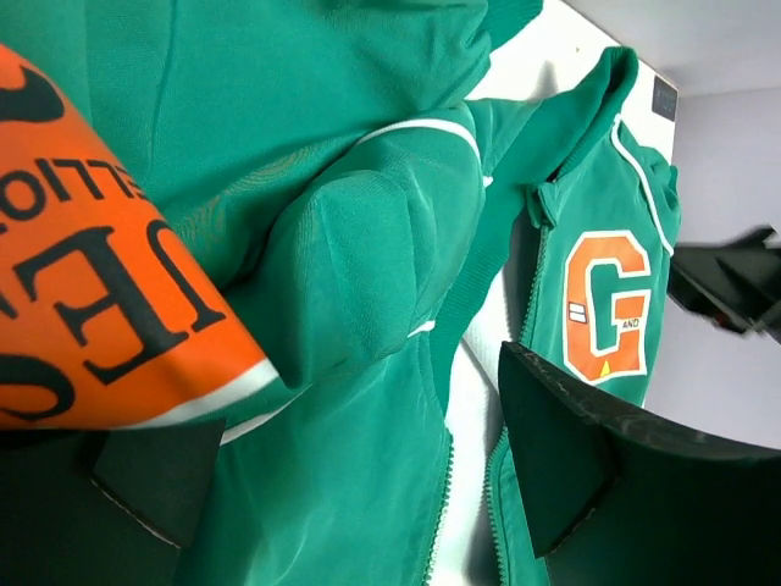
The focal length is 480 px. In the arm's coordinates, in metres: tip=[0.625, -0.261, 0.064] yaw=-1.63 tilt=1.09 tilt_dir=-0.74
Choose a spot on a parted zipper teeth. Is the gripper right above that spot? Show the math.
Parted zipper teeth: at (446, 490)
Going straight down, the gripper lands at: (364, 351)
Gap right in the picture ≈ 0.095 m
Gap up in the picture ≈ -0.097 m
Picture right, in the arm's axes = (cos(yaw), sin(yaw)) = (cos(-1.63), sin(-1.63)) = (-0.059, -0.998)
Picture up, in the arm's axes = (-sin(yaw), cos(yaw)) = (0.998, -0.059)
Move = gap right · picture right + gap up · picture up = 0.095 · (-0.059, -0.998) + (-0.097) · (0.998, -0.059) = (-0.102, -0.089) m
Goal = tip + move = (0.625, -0.261) + (-0.102, -0.089) = (0.523, -0.350) m
Distance to move = √((-0.102)² + (-0.089)²) = 0.135 m
Lined up (within 0.02 m)? 0.135 ≥ 0.02, so no
